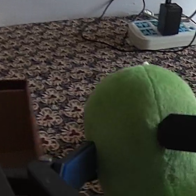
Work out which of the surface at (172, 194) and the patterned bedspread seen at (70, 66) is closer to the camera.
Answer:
The surface at (172, 194).
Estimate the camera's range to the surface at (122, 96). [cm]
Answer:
13.5 centimeters.
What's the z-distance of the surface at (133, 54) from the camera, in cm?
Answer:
54.9 centimeters.
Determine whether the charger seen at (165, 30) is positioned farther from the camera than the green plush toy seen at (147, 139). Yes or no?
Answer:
Yes.
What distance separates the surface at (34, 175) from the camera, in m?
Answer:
0.091 meters.
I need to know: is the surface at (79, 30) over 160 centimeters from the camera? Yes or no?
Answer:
No.
